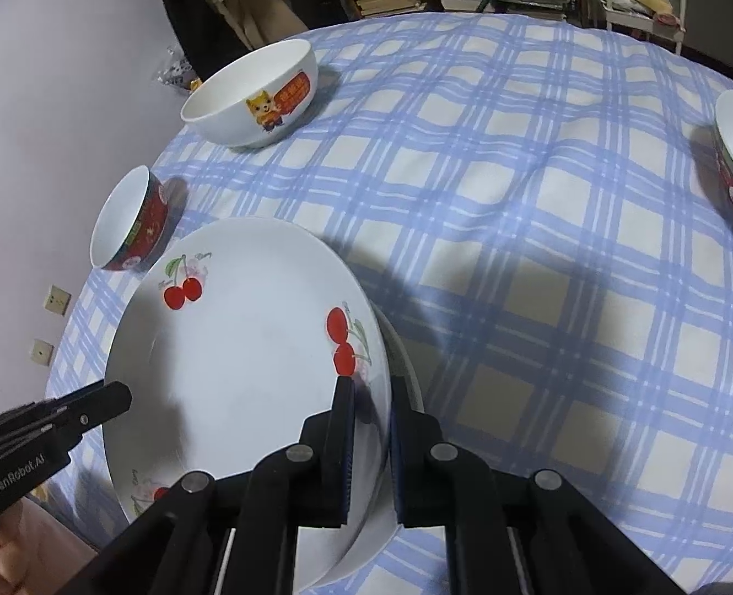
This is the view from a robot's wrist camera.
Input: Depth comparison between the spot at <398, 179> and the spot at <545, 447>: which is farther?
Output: the spot at <398, 179>
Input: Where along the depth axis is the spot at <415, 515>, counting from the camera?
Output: approx. 0.065 m
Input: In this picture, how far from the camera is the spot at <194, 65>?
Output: approx. 0.802 m
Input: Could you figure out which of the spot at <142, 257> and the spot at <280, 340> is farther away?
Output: the spot at <142, 257>
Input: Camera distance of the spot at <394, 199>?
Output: approx. 0.201 m
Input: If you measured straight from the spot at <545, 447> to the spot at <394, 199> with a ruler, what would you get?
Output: approx. 0.160 m
